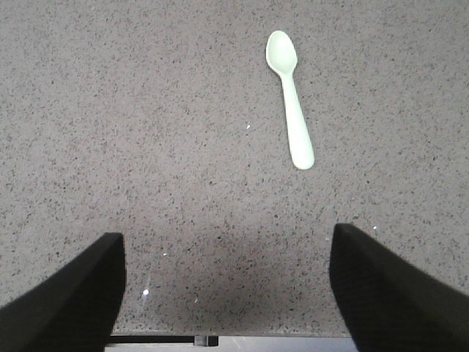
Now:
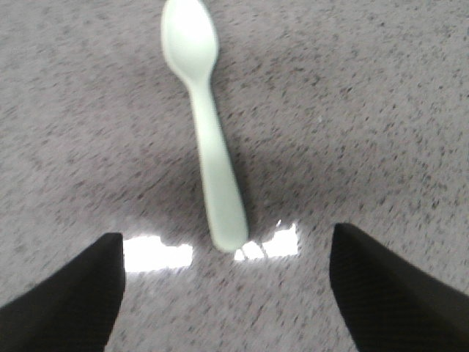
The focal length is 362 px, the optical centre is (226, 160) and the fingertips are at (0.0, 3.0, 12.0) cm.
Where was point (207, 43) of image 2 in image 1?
[291, 57]
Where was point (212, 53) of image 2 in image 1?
[294, 63]
